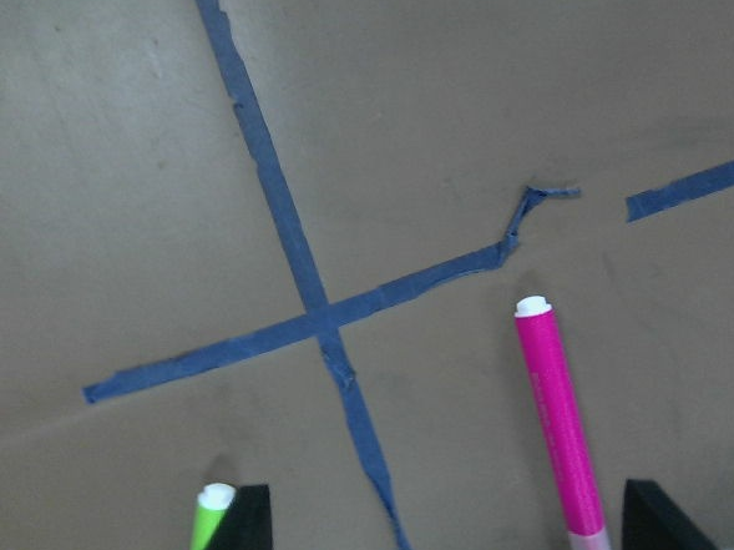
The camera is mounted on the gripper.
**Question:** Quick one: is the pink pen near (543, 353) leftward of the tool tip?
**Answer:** no

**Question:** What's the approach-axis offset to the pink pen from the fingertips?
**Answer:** The along-axis distance from the fingertips to the pink pen works out to 75 mm.

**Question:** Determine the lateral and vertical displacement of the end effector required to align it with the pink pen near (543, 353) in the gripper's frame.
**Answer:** To line the gripper up with the pink pen near (543, 353) in its own frame, it should move 45 mm to the right and 26 mm up.

